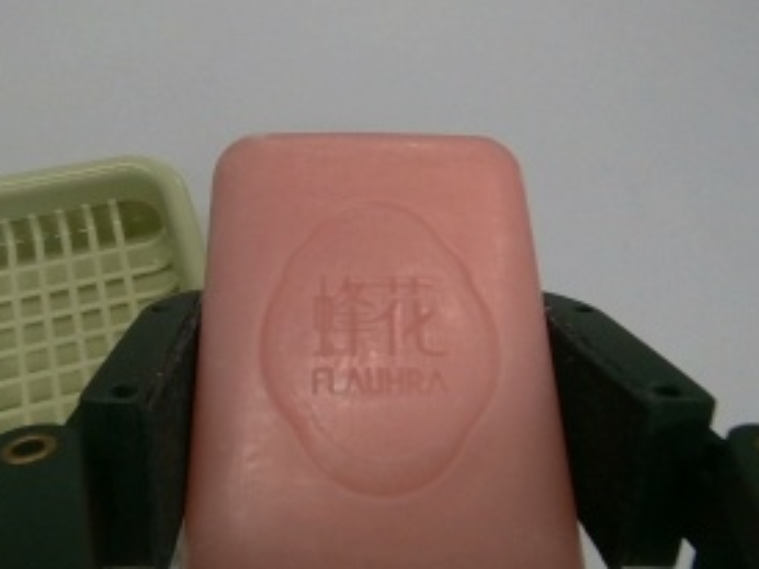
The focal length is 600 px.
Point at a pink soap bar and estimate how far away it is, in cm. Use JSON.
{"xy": [385, 520], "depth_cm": 6.7}
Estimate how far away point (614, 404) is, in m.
0.070
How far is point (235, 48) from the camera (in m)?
0.280
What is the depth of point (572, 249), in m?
0.238
